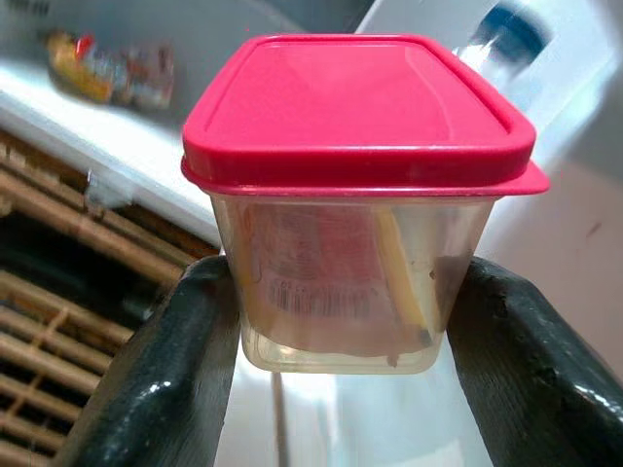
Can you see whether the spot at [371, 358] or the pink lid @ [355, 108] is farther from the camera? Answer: the spot at [371, 358]
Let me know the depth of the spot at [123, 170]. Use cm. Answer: 39.9cm
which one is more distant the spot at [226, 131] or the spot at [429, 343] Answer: the spot at [429, 343]
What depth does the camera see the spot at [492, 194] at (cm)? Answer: 6.3cm
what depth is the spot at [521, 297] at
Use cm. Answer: 6.9cm
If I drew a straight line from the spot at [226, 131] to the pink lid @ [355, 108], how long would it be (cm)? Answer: 2.7cm
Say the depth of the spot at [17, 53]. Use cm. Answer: 41.5cm
